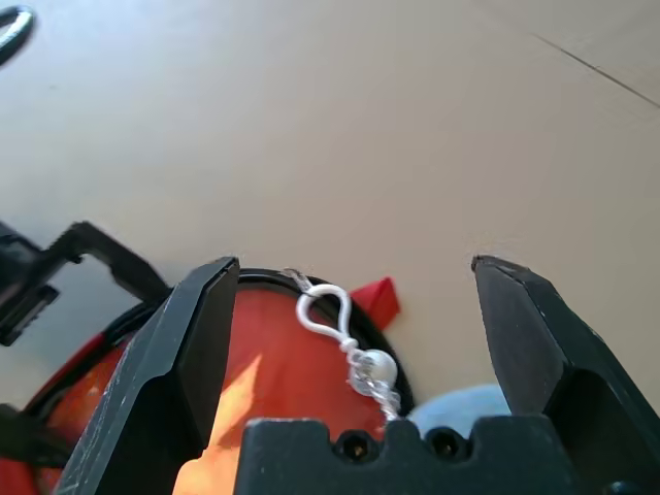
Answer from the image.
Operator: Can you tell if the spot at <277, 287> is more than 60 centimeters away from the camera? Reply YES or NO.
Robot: NO
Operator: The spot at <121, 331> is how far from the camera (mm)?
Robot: 217 millimeters
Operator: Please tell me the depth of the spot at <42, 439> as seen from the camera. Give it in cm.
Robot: 18.0 centimeters
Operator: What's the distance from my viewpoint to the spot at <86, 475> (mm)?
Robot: 61 millimeters
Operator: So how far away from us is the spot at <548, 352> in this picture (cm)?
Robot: 7.9 centimeters
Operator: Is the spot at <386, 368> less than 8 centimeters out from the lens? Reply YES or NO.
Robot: NO
